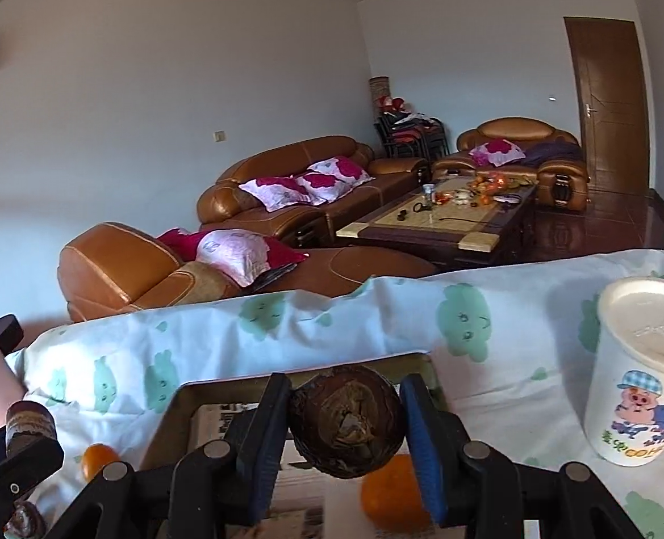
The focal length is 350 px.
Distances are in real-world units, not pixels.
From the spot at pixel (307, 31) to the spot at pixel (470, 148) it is 2.24 m.
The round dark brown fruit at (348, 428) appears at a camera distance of 0.10 m.
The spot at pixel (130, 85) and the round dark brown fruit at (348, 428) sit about 2.82 m from each other.
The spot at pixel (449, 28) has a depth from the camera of 3.30 m.
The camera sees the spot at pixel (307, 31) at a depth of 3.24 m.
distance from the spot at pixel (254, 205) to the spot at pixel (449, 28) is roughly 3.27 m
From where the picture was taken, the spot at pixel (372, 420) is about 0.10 m away.
